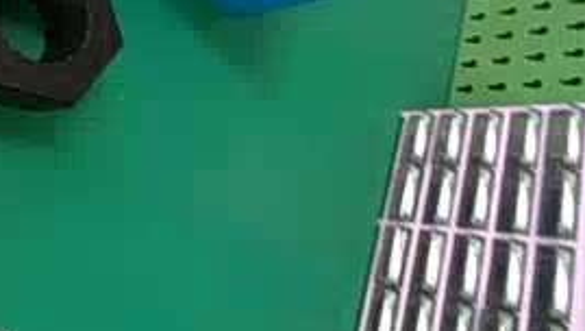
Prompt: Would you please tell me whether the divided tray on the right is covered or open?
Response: The tray looks open, with its rows of compartments in plain view.

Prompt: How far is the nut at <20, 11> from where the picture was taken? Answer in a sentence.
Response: It's about 25.4 cm away.

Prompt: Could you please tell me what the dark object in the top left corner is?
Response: It looks like a large hex nut, partly cut off by the edge of the picture.

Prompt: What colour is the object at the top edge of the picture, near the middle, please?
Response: Bright blue

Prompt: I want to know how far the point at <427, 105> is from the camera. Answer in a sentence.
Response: The point at <427, 105> sits about 75.5 cm away.

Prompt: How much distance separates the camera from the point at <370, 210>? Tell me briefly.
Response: Roughly 61.6 cm.

